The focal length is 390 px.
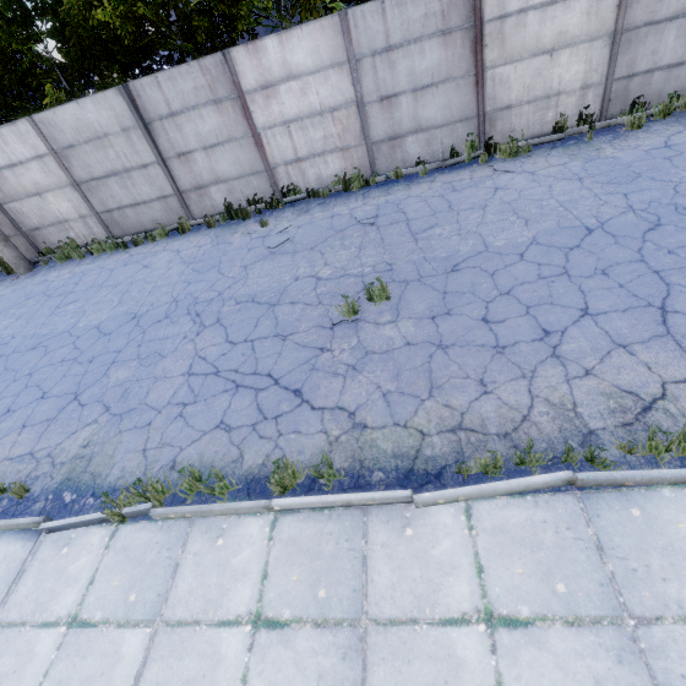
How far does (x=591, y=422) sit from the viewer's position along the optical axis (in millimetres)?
4117

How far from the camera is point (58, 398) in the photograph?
6.94m

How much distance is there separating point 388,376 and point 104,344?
6.04 m

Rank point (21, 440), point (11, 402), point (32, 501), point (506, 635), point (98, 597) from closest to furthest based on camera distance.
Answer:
point (506, 635) → point (98, 597) → point (32, 501) → point (21, 440) → point (11, 402)

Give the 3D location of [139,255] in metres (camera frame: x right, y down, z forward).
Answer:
(-5.84, -2.53, 11.20)

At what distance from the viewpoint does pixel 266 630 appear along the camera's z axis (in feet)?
11.5

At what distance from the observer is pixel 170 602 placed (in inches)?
153

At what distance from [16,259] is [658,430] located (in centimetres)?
1608

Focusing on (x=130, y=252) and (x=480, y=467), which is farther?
(x=130, y=252)

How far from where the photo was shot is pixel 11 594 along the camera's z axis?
4391 mm

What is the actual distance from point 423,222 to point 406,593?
22.6 ft

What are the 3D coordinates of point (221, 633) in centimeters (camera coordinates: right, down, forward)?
(-109, 260, 357)

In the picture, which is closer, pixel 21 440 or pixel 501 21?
pixel 21 440

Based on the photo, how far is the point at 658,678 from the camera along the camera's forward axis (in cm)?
269

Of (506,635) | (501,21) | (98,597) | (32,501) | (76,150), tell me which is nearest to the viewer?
(506,635)

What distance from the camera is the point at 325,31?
8.91 meters

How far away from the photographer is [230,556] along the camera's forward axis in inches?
160

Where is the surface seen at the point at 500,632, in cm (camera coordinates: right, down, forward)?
(122, 223, 308)

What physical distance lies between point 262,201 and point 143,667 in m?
10.6

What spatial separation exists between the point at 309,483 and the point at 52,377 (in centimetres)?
608

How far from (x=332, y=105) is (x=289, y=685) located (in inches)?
436

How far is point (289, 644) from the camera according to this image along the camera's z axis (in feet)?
11.1

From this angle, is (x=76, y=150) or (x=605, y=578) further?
(x=76, y=150)
